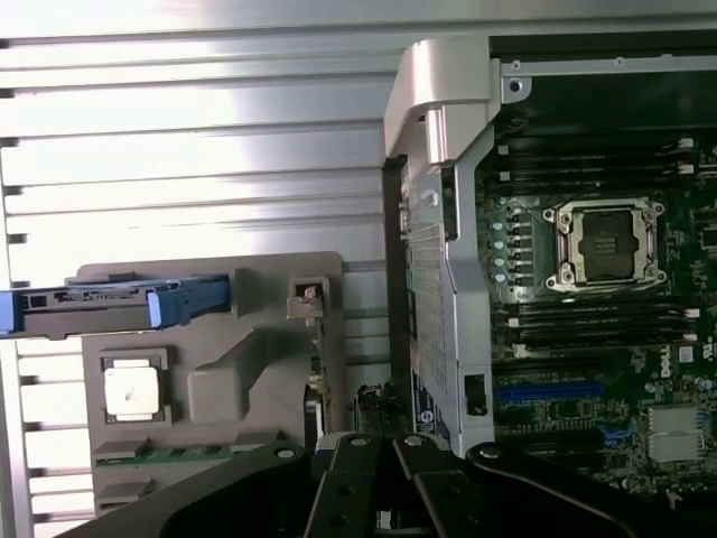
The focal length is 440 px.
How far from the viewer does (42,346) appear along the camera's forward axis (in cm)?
37.0

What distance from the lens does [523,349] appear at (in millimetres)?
342

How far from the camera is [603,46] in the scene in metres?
0.20

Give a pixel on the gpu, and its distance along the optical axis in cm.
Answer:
(315,387), 30.4 cm

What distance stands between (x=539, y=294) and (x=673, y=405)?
5.78 inches

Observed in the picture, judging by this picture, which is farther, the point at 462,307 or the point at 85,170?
the point at 85,170

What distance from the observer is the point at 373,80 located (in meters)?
0.36

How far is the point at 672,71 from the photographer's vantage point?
0.21m

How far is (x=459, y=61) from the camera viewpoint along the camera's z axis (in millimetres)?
201

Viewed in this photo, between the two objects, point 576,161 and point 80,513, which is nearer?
point 576,161

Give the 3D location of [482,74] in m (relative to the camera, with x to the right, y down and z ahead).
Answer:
(0.057, -0.092, 0.201)

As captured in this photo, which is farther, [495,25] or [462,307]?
[495,25]

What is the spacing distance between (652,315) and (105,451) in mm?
455

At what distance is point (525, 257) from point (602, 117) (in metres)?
0.12

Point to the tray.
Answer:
(224, 380)

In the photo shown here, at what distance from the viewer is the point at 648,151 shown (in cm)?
35.3

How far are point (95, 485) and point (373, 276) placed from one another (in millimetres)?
293

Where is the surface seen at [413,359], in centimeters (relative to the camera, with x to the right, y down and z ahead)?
(4.3, 6.6, 34.0)

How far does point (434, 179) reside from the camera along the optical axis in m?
0.22
